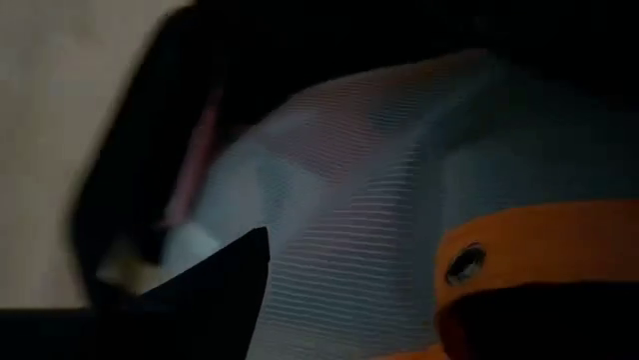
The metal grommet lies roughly 3.7 cm from the fingertips.
